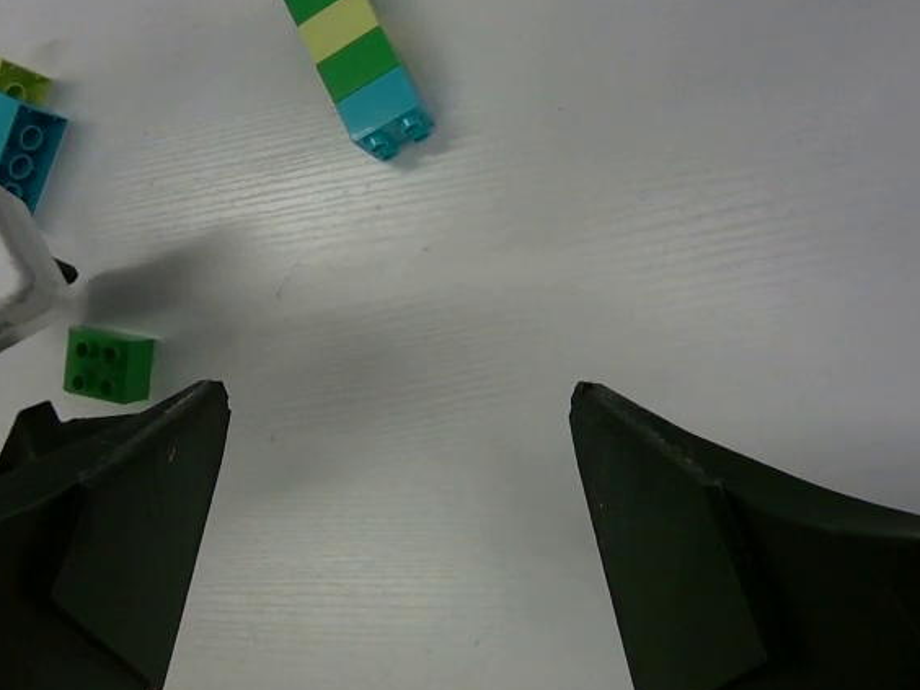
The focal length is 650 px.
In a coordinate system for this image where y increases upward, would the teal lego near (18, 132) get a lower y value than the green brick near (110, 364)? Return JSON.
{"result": "no"}

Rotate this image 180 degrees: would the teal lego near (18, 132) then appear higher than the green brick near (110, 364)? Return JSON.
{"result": "no"}

